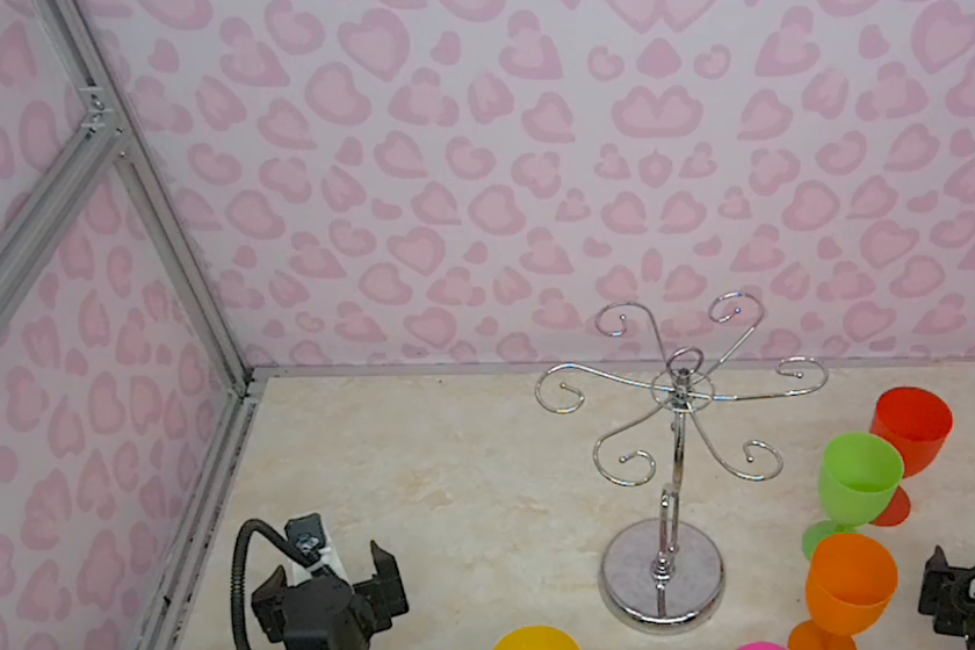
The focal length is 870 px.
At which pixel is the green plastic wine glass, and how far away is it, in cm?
(862, 474), 96.8 cm
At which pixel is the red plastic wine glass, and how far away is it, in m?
(918, 420), 0.957 m
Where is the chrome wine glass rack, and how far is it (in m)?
(665, 573), 0.998 m
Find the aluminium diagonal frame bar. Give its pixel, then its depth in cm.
(94, 143), 89.9 cm
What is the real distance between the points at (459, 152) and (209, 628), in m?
0.63
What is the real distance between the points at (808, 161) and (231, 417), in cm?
85.1
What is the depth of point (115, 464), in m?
0.99
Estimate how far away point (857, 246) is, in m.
1.12
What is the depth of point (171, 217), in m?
1.05
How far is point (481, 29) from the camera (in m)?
0.91
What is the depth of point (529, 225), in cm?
109.0
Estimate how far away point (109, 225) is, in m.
0.98
